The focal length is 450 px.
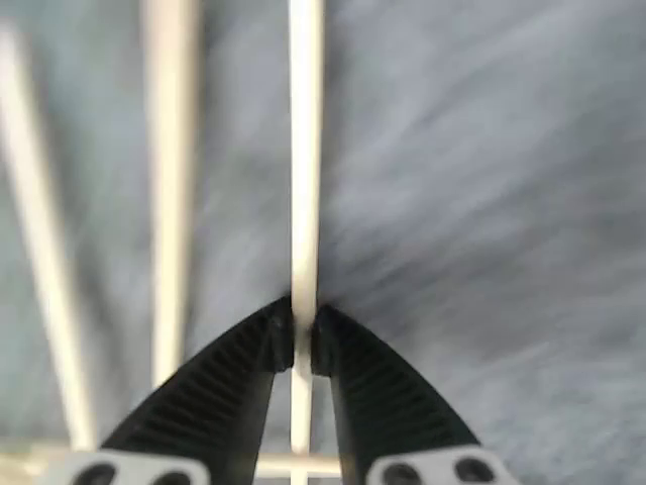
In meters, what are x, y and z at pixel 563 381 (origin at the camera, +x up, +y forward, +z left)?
(-0.039, 0.130, -0.066)

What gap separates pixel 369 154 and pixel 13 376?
128mm

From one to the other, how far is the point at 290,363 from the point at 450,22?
0.283 ft

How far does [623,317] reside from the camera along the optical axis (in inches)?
4.66

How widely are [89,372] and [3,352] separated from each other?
0.025m

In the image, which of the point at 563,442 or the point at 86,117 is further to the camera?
the point at 563,442

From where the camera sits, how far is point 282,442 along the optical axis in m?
0.151

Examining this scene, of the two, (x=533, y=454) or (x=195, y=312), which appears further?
(x=533, y=454)

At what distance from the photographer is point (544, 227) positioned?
0.107 m

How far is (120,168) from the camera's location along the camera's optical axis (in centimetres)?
10.4

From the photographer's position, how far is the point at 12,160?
0.104m

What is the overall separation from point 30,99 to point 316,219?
0.067 metres

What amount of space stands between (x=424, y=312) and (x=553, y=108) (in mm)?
57

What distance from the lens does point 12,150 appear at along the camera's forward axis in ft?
0.337

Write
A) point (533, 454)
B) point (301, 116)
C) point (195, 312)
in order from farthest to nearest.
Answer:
point (533, 454), point (195, 312), point (301, 116)

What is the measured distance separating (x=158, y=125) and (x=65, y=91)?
0.020 m

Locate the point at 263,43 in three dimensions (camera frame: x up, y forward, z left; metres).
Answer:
(0.040, 0.091, 0.014)

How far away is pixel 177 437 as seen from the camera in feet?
0.272

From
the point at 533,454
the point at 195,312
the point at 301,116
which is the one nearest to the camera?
the point at 301,116

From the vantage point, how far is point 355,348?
0.354 feet

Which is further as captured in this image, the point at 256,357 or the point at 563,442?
the point at 563,442

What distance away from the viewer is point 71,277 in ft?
0.395

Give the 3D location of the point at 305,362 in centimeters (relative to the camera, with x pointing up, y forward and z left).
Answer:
(-3.3, 12.6, 0.8)
